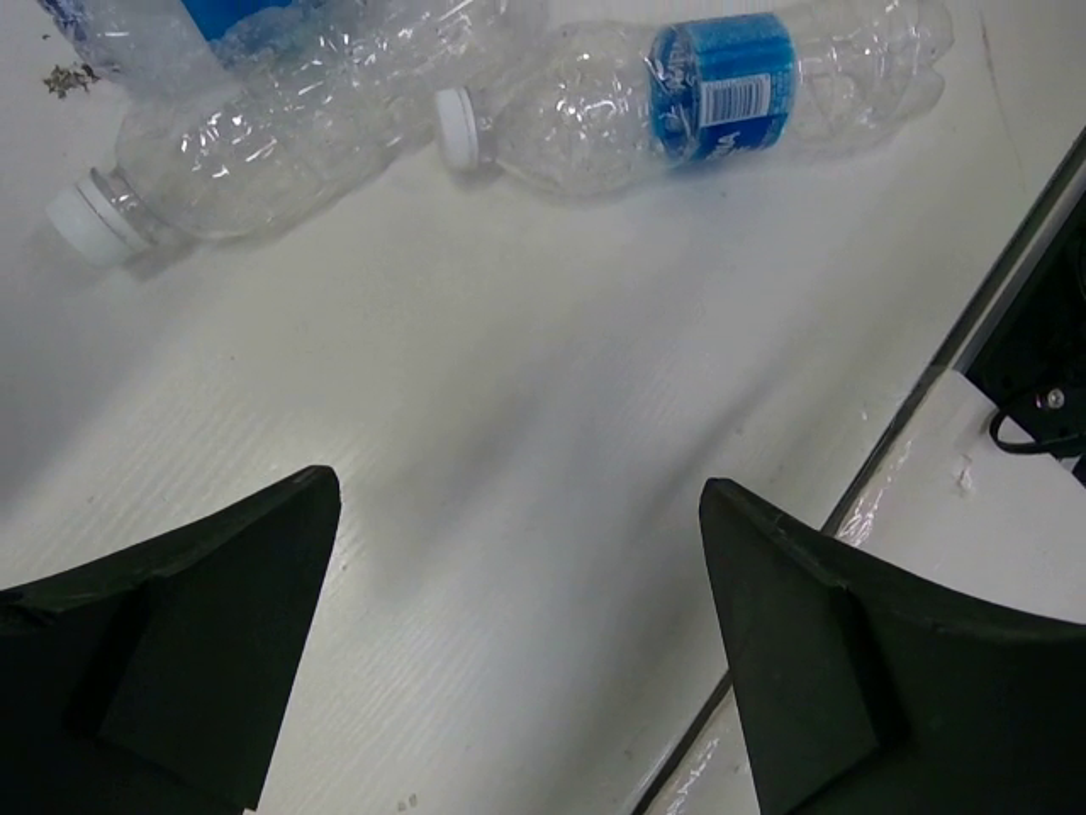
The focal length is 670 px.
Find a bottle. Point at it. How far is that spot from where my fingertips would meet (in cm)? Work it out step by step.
Where the fingertips would meet: at (515, 488), depth ~ 14.9 cm
Bottle: at (616, 102), depth ~ 31.9 cm
Forward = object depth - fingertip depth = 31.9 - 14.9 = 17.0 cm
Right of the fingertips ~ 4.2 cm
Down from the fingertips ~ -16.6 cm
Straight-line distance = sqrt(forward**2 + right**2 + down**2) = sqrt(17.0**2 + 4.2**2 + (-16.6)**2) = 24.1 cm
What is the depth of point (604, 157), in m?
0.317
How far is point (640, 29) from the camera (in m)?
0.328
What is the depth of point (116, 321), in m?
0.274
